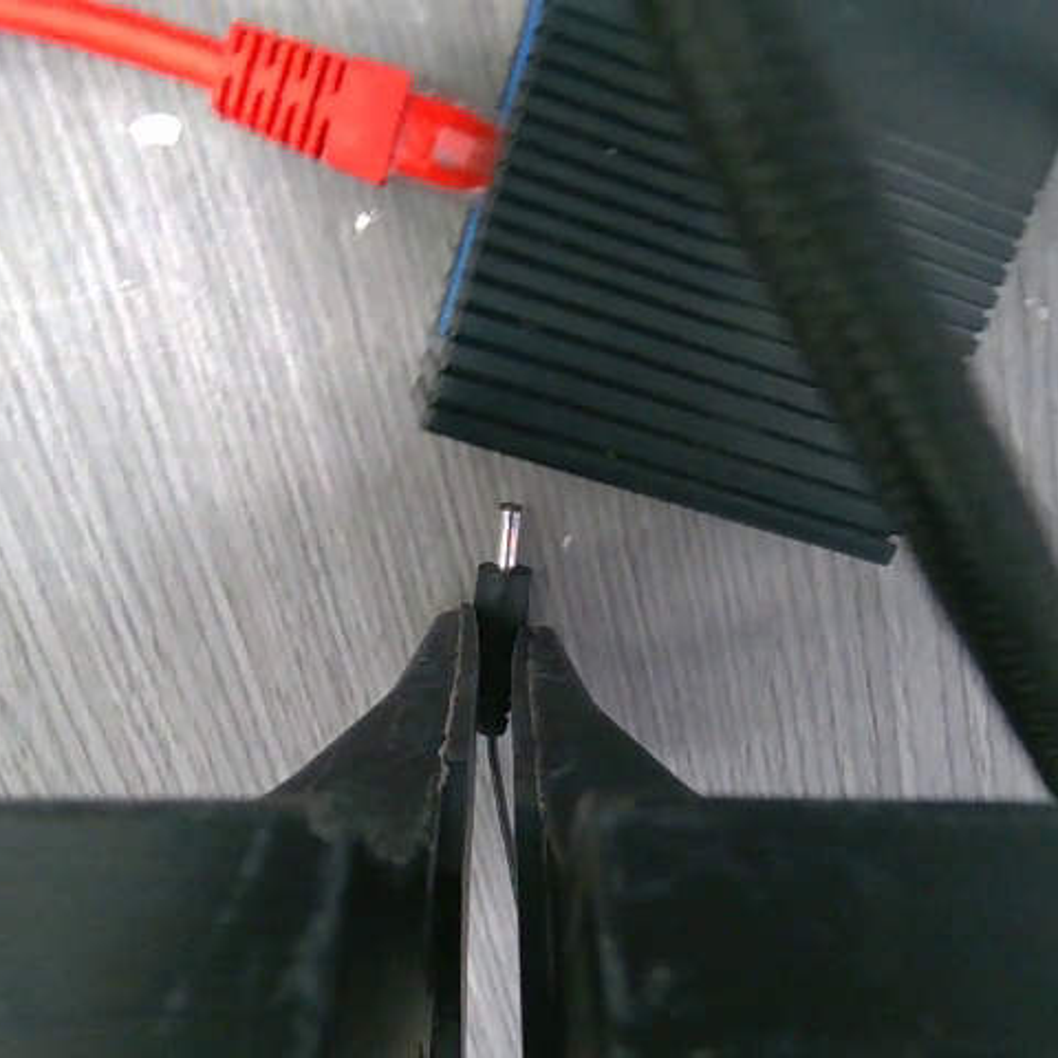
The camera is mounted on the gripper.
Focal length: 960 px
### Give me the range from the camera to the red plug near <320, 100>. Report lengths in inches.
About 4.5 inches.

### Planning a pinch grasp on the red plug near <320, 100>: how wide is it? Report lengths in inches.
About 0.5 inches.

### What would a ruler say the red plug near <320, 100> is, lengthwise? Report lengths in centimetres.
About 3.4 centimetres.

